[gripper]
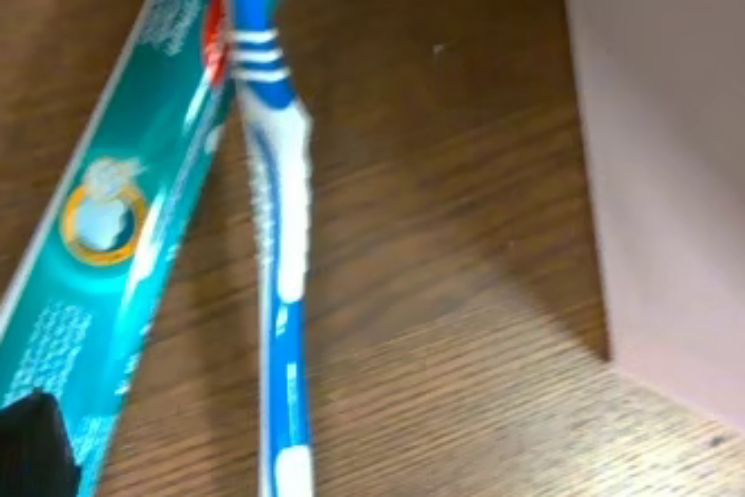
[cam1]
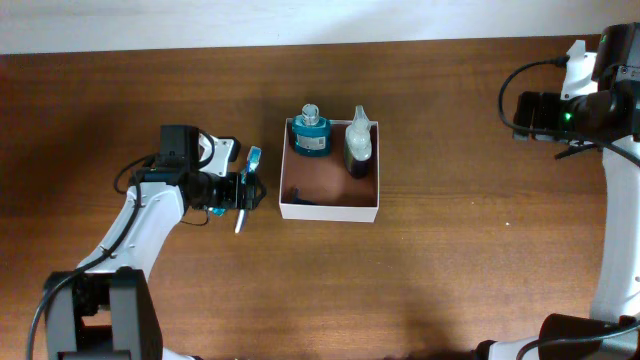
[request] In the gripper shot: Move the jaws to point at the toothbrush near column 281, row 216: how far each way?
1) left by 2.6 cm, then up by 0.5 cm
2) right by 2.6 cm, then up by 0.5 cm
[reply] 1) left by 2.6 cm, then up by 0.5 cm
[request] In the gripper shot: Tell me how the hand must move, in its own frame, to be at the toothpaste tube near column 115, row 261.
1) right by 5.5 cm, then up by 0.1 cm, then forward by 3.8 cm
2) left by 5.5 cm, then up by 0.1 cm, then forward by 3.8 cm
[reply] 2) left by 5.5 cm, then up by 0.1 cm, then forward by 3.8 cm
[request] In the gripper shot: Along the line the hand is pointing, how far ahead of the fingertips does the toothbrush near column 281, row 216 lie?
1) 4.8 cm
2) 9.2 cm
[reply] 1) 4.8 cm
